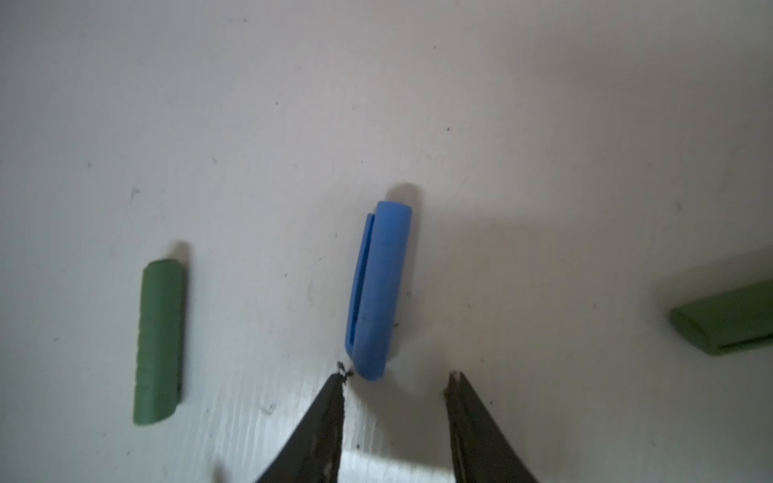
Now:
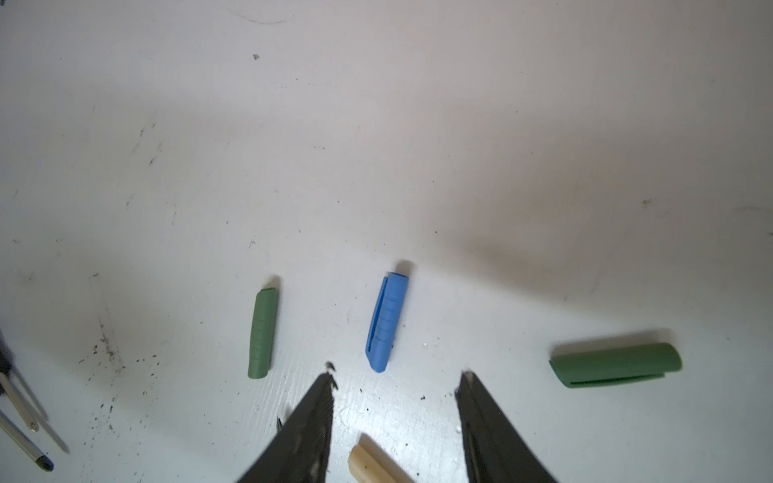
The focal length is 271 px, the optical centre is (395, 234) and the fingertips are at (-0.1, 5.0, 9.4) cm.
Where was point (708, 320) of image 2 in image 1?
out of view
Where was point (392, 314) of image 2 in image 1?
[388, 270]
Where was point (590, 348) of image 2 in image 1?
[732, 285]
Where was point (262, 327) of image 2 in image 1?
[154, 329]
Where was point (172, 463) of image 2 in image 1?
out of view
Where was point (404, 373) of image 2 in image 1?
[416, 374]
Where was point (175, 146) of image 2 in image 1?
out of view
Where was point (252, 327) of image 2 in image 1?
[139, 334]
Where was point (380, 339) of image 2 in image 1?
[370, 318]
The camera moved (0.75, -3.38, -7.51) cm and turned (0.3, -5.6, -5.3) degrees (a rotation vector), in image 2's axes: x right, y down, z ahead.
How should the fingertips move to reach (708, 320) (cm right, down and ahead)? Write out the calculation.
Match in image 1: out of view, so can't triangulate
Depth ≈ 14.2 cm
Right of the camera ≈ 16.4 cm
Down from the camera ≈ 4.3 cm
From the fingertips = (right, down, depth) − fingertips = (16.4, 4.3, 14.2) − (-0.1, 5.0, 9.4) = (16.5, -0.7, 4.8) cm
If I closed now, would that point be between the fingertips? no
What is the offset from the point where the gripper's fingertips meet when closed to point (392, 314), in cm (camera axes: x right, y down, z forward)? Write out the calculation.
Match in image 1: (388, 270)
Lens distortion: small, but non-square pixels can throw off triangulation
Depth ≈ 17.1 cm
Right of the camera ≈ -0.2 cm
Down from the camera ≈ 4.7 cm
From the fingertips = (right, down, depth) − fingertips = (-0.2, 4.7, 17.1) − (-0.1, 5.0, 9.4) = (-0.1, -0.3, 7.7) cm
If I closed now, would that point be between the fingertips? no
